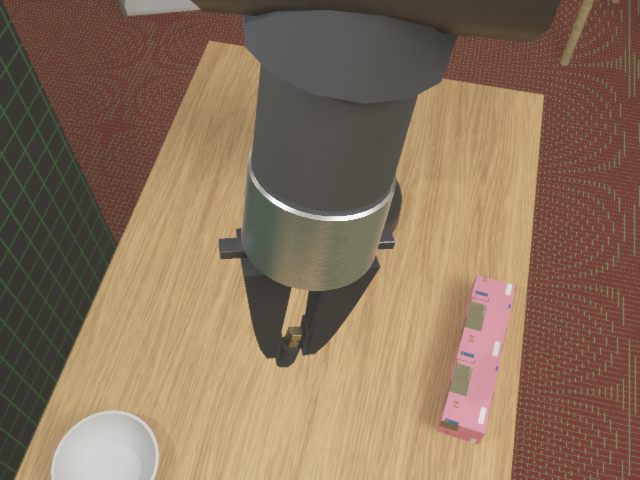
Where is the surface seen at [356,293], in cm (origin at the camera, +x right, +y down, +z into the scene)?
(2.0, 2.9, 38.9)

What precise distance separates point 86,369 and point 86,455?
100 mm

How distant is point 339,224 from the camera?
0.314 meters

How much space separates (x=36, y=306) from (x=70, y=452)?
75.6 centimetres

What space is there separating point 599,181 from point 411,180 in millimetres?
1345

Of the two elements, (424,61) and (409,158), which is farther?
(409,158)

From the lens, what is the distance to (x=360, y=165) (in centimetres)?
29.3

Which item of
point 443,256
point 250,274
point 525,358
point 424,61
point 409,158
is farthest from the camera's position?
point 525,358

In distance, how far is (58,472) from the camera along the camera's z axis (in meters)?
0.709

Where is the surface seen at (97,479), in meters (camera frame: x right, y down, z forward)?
(-0.229, 0.246, 0.731)

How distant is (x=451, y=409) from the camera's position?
0.732 m

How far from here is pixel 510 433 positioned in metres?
0.759

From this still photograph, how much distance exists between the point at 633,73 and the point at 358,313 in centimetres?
187.6

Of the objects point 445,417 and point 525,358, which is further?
point 525,358

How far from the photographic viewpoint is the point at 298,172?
297 millimetres

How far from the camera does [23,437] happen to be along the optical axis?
1.464 metres

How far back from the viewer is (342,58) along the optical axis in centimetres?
24.6

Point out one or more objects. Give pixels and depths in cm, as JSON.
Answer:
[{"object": "box", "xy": [476, 360], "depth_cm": 76.0}]
